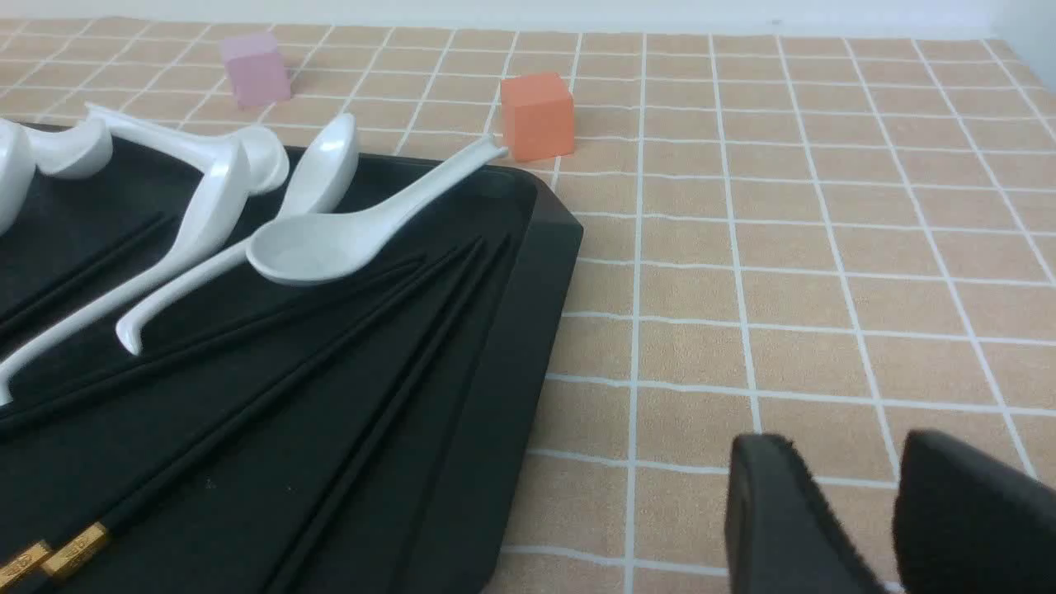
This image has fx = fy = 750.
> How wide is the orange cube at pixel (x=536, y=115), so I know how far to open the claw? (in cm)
That'd be about 4.4 centimeters.
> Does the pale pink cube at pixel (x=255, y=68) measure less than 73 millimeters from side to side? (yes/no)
yes
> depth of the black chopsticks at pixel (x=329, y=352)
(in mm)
Somewhere near 339 millimeters.
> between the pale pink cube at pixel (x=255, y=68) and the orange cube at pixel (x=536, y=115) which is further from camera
I think the pale pink cube.
